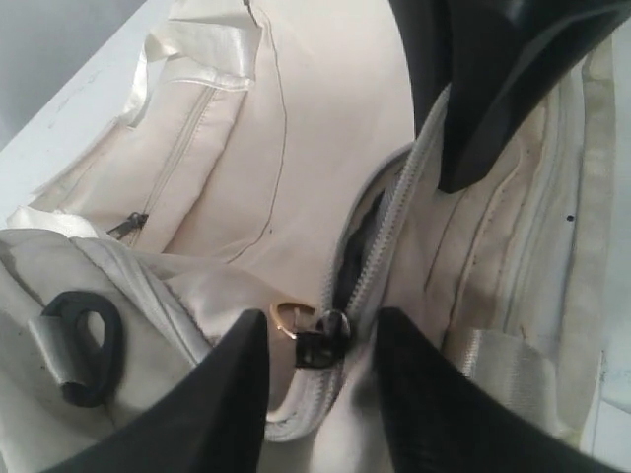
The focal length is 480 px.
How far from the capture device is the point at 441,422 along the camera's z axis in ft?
0.265

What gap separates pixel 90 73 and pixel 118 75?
0.160 ft

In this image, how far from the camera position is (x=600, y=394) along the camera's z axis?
255 millimetres

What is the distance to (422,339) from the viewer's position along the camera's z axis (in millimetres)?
100

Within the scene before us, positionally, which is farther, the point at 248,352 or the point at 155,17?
the point at 155,17

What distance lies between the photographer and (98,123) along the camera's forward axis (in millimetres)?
518

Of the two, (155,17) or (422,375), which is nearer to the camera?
(422,375)

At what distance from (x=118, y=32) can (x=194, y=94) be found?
0.244 meters

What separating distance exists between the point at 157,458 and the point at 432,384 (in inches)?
1.88

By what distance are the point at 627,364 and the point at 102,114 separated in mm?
509

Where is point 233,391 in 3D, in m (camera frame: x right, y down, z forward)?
(-0.015, 0.033, 0.091)

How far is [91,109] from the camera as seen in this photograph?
1.760 feet

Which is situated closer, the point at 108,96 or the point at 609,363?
the point at 609,363

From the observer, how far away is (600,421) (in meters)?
0.249

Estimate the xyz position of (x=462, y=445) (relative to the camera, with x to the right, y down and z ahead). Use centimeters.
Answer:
(2.2, 3.4, 7.3)

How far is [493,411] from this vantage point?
7.4 cm

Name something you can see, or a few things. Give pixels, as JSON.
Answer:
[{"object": "dark zipper slider", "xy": [320, 339]}, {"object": "black clip", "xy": [85, 345]}, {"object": "small pocket zipper", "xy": [129, 226]}]

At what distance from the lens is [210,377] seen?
88 millimetres
